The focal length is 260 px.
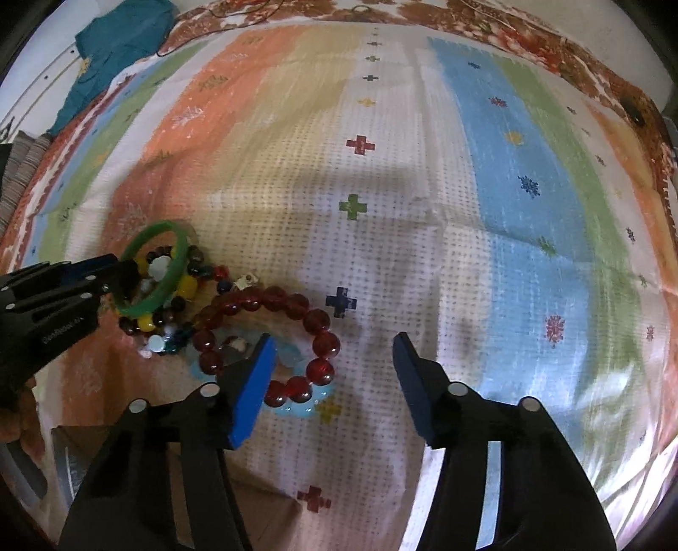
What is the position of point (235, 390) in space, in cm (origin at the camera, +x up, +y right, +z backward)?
(-3.6, -3.3, -7.3)

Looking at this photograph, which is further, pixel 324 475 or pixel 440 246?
pixel 440 246

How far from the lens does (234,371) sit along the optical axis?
8.2cm

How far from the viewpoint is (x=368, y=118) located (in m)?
0.182

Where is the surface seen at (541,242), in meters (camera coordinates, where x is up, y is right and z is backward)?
(0.025, 0.145, -0.144)

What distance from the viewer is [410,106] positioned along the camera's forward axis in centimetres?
18.8

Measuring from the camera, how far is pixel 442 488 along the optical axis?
0.042 meters

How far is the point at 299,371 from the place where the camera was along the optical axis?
12.7cm

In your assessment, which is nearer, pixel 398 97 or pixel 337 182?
pixel 337 182

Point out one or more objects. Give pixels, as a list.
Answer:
- teal garment [123, 38]
- red bracelet [315, 319]
- pale blue ring [296, 409]

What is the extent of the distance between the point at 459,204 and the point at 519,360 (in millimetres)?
106

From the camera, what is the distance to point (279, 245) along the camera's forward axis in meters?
0.150

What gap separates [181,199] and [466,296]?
0.685 ft

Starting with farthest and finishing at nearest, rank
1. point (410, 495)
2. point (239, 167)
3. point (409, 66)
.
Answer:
point (409, 66), point (239, 167), point (410, 495)

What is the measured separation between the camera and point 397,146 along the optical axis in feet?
0.558

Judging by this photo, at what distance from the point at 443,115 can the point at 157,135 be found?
290 mm

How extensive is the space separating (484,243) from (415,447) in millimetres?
124

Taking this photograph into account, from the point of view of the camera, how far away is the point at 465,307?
0.433 feet
